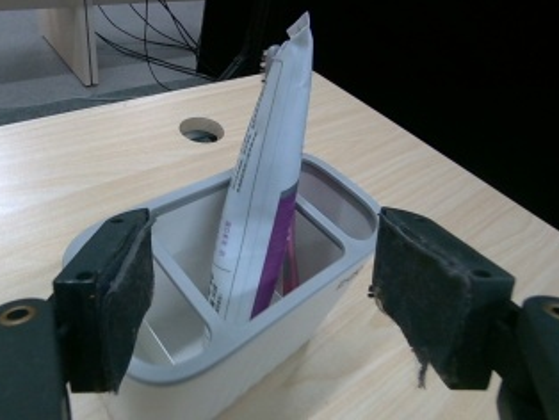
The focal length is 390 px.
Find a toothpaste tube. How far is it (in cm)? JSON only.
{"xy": [262, 191], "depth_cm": 18.0}
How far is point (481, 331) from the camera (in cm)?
6.8
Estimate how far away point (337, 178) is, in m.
0.215
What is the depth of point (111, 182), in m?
0.344
